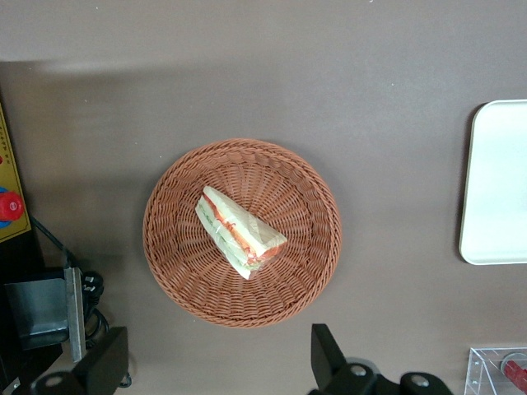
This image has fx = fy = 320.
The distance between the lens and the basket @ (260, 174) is 48.7 centimeters.
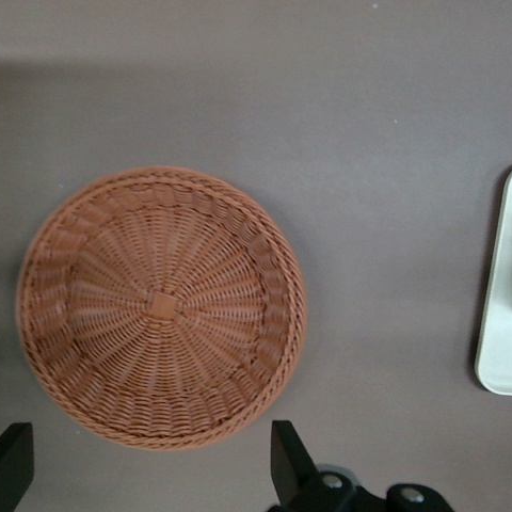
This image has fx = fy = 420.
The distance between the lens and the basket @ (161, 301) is 45.0 centimeters.
